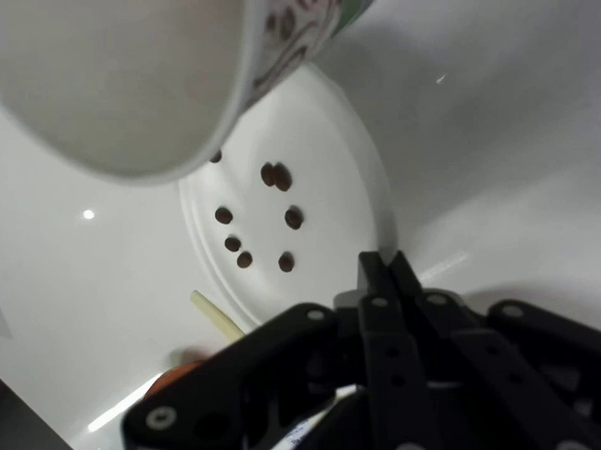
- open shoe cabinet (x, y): Open shoe cabinet not visible.
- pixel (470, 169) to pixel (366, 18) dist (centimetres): 7.0
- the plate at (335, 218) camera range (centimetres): 20.3
